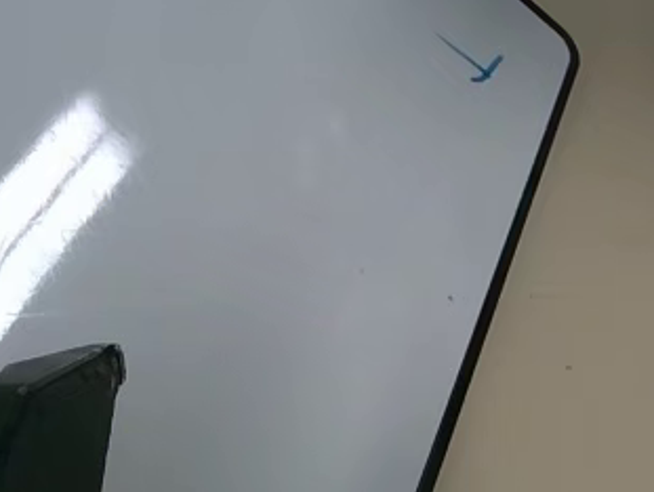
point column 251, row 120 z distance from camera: 0.23m
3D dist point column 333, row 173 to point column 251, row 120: 0.03m
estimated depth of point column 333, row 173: 0.24m
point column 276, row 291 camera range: 0.21m
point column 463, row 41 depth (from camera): 0.30m
